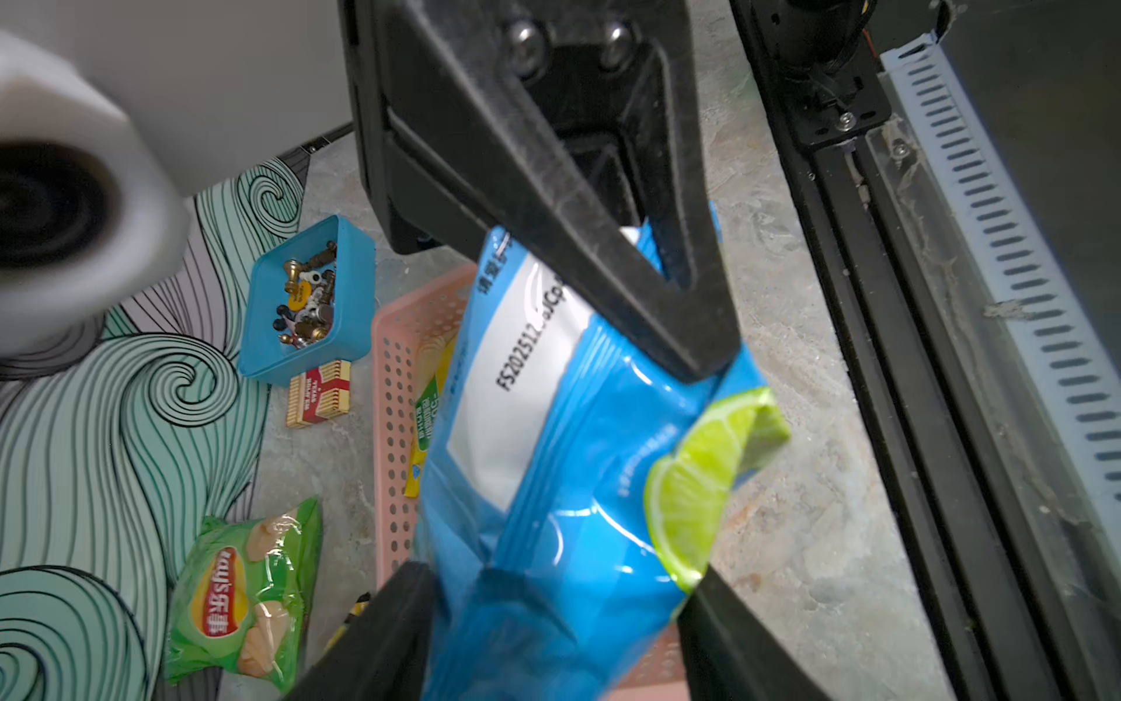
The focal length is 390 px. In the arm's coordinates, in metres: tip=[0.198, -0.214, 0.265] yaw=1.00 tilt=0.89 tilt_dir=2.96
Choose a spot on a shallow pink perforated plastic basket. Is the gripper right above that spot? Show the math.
Shallow pink perforated plastic basket: pixel (426, 315)
Going straight down, the gripper lands at: (553, 579)
Error right in the picture ≈ -0.243 m
Error up in the picture ≈ 0.195 m
Picture right, in the arm's axes = (cos(yaw), sin(yaw)) = (cos(1.00), sin(1.00)) = (0.540, 0.841)
Picture up, in the arm's axes = (-sin(yaw), cos(yaw)) = (-0.841, 0.540)
Move = error right × picture right + error up × picture up = -0.243 × (0.540, 0.841) + 0.195 × (-0.841, 0.540) = (-0.295, -0.099) m
New position = tip + move = (0.198, -0.214) + (-0.295, -0.099) = (-0.097, -0.313) m
Distance to move = √((-0.295)² + (-0.099)²) = 0.311 m
Lined up (within 0.02 m)? 0.311 ≥ 0.02, so no
